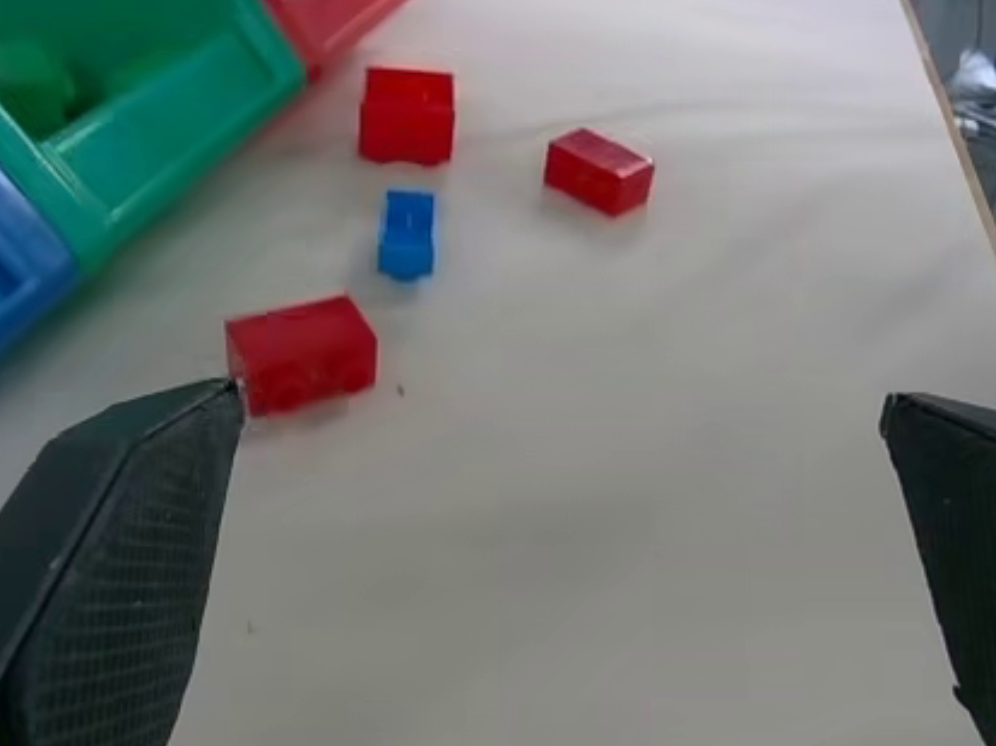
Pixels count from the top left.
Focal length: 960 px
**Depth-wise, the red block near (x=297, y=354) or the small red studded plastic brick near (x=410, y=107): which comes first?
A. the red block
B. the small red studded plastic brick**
A

